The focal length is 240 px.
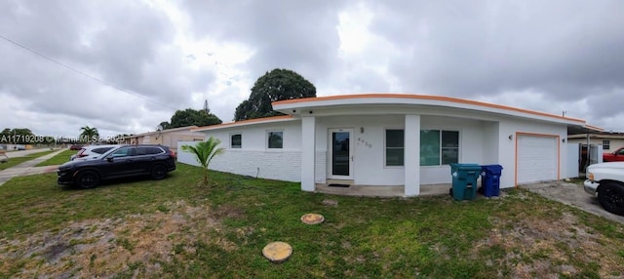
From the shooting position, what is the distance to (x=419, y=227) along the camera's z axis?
16.3 ft

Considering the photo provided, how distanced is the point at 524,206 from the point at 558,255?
264 centimetres

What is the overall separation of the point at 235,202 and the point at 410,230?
14.7ft

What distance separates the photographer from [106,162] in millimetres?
9234

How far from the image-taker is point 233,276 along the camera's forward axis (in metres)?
3.57

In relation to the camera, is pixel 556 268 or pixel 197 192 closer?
pixel 556 268

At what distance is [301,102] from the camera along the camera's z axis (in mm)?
7195

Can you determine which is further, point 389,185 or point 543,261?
point 389,185

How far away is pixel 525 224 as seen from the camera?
5070 mm

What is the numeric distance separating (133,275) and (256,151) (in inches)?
293

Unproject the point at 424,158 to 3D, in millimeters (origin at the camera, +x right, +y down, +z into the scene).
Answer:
(3990, 674, 8539)

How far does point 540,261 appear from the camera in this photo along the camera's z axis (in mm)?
3830

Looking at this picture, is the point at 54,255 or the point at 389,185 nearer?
the point at 54,255

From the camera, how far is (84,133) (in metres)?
60.2

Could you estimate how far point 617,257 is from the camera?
154 inches

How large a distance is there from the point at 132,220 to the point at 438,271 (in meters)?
6.13

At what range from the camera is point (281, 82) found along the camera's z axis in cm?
2822

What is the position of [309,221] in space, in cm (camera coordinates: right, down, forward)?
(-5, 183, 536)

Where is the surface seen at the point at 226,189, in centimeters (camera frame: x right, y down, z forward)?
(-286, 168, 807)

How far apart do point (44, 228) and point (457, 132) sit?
11.7 metres

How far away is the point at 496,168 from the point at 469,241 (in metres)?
3.78
